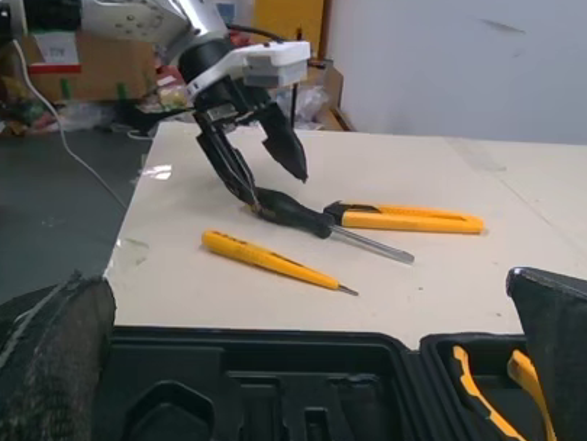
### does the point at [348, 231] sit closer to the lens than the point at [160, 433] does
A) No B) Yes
A

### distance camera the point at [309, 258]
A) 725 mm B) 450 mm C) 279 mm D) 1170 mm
B

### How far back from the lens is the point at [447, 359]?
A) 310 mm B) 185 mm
A

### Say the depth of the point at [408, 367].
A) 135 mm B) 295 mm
B

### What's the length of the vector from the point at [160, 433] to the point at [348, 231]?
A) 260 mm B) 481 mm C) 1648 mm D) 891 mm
A

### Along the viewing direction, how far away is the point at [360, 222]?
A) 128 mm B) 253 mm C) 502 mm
C

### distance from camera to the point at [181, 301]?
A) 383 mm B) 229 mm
A

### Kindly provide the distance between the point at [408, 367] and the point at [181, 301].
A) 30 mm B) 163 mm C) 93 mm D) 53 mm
B

